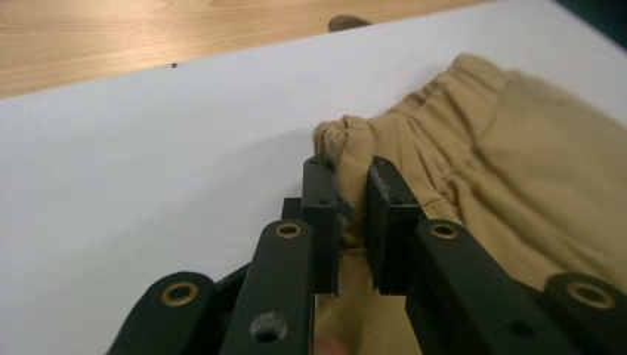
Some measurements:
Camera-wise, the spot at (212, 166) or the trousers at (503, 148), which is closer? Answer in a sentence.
The spot at (212, 166) sits closer.
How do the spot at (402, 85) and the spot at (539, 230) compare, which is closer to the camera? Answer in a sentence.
The spot at (539, 230) is nearer.
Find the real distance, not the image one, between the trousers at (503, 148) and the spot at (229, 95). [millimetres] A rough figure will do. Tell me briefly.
Around 145 millimeters.
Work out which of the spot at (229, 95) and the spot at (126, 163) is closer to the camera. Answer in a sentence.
The spot at (126, 163) sits closer.
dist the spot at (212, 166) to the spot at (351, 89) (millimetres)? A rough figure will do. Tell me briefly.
About 92 millimeters.
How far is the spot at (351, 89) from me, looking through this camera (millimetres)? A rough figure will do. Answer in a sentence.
Its depth is about 183 millimeters.
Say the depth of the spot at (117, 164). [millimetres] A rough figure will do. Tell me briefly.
124 millimeters, roughly.
